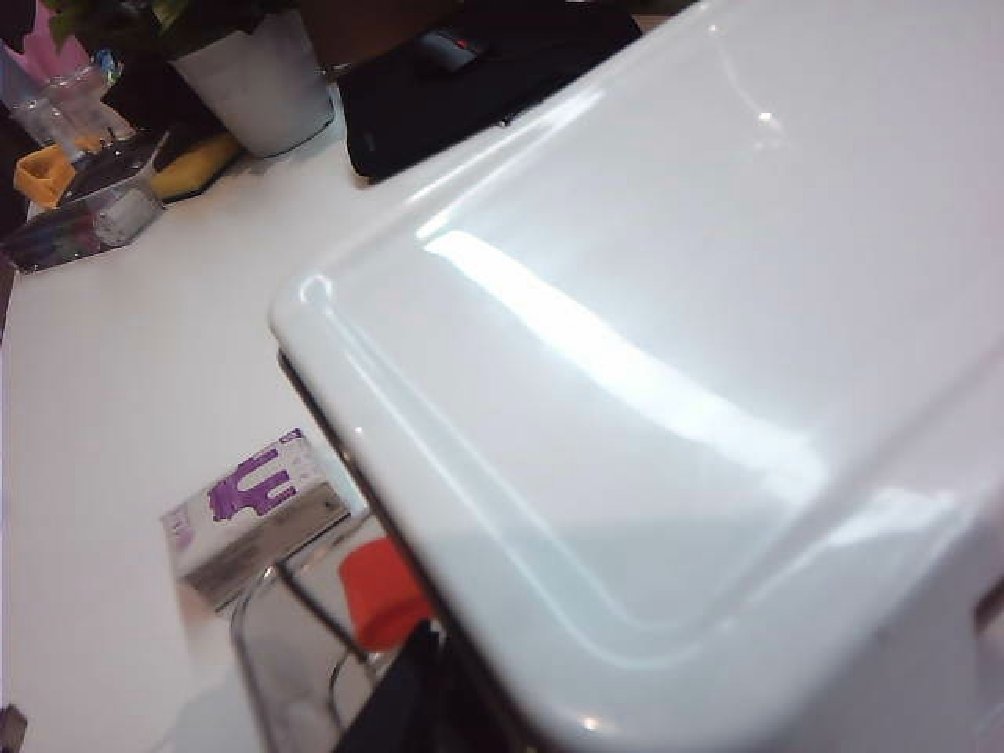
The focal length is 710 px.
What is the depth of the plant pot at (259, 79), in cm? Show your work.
True span ≈ 13.6 cm
Edge pixels: (233, 34), (288, 150)
Span in pixels = sqrt((288 - 233)^2 + (150 - 34)^2) = 128 px
Depth = focal length * true span / span in pixels = 710 * 13.6 / 128 = 75.4 cm
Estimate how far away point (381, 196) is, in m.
0.625
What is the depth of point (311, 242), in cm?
60.9
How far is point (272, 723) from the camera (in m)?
0.268
